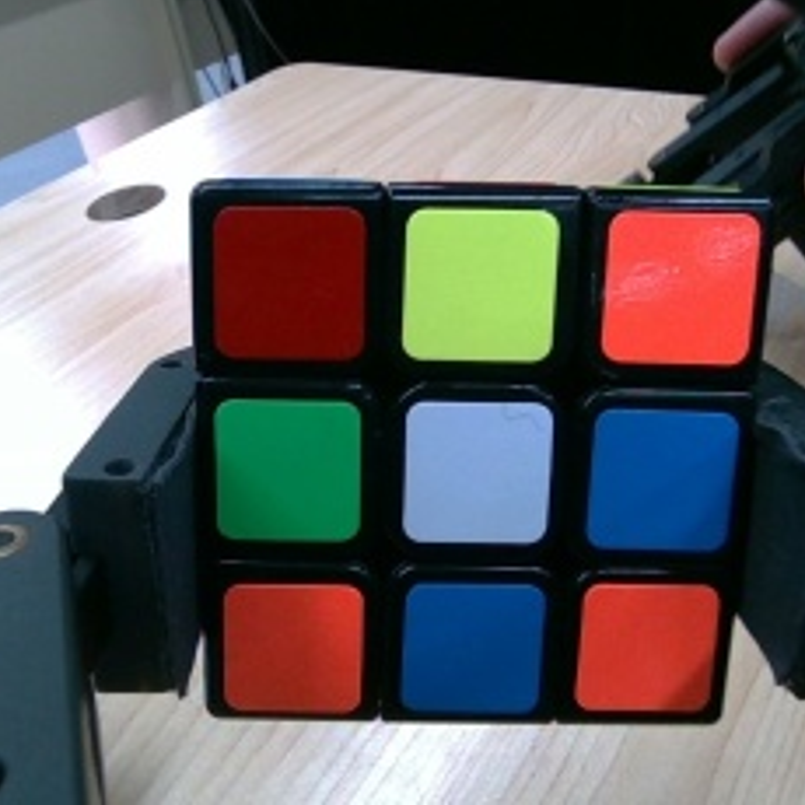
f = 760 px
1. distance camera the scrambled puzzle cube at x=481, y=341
Approximately 8.0 cm.
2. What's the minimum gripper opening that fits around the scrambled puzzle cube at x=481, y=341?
Approximately 5.9 cm.
